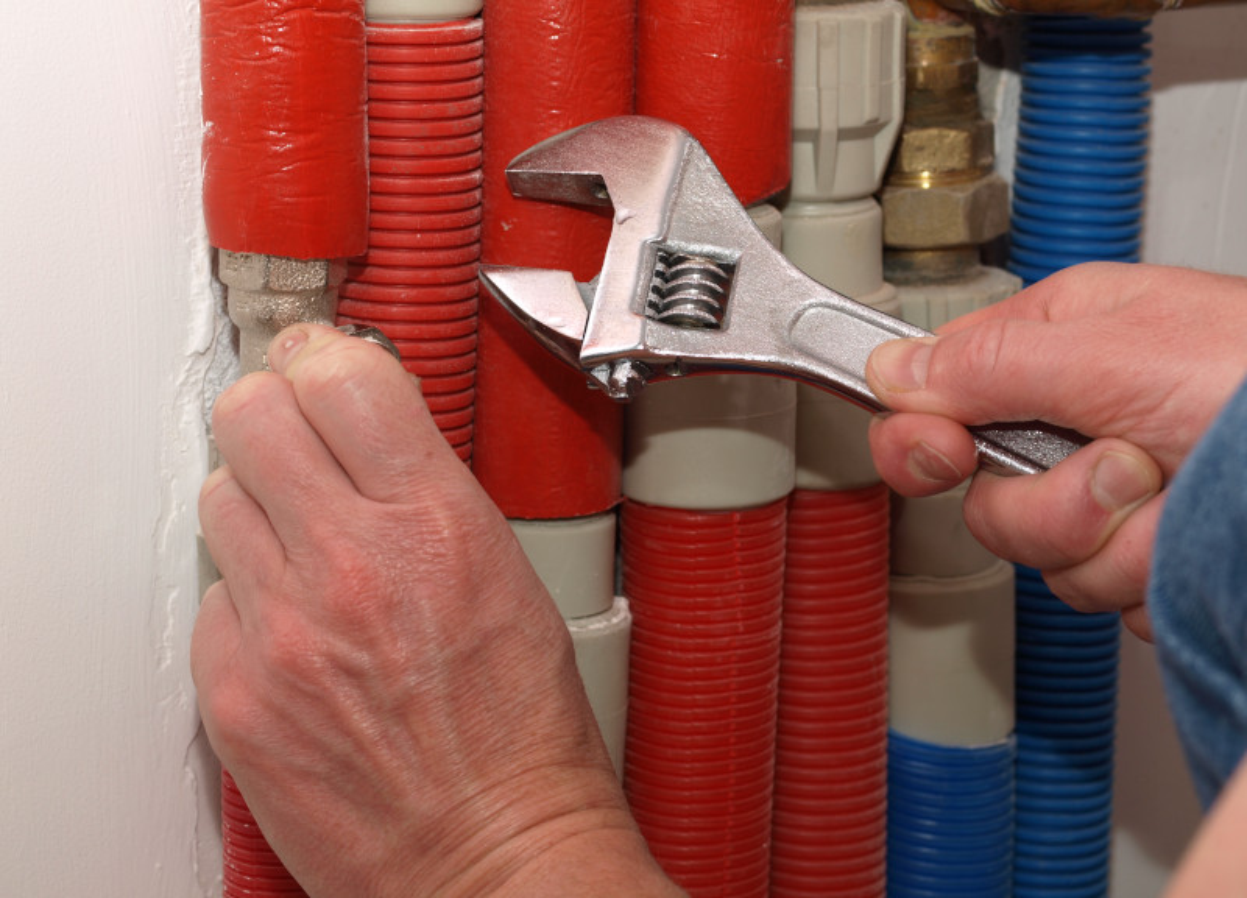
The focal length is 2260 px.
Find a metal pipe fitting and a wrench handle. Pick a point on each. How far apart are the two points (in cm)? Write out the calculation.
Metal pipe fitting: pixel (275, 296), depth ≈ 55.9 cm
Wrench handle: pixel (884, 328), depth ≈ 55.9 cm
Difference across the image ≈ 15.1 cm
Depth difference = 55.9 - 55.9 = 0.0 cm
Straight-line distance = √(difference across the image² + depth difference²) = √(15.1² + 0.0²) = 15.1 cm
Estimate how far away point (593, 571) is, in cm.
61.9
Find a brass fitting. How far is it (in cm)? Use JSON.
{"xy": [943, 148], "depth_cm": 69.9}
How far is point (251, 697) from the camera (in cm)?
52.4
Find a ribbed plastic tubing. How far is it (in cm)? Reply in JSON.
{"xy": [426, 212], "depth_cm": 57.5}
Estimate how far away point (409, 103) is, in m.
0.566
